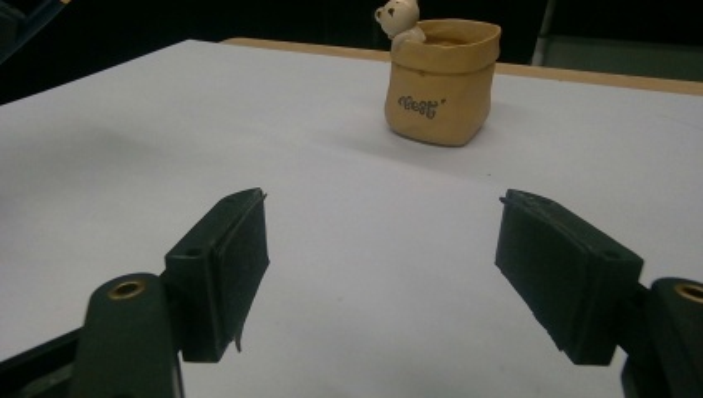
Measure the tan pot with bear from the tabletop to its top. 3.0 inches
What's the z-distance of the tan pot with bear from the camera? 10.0 inches
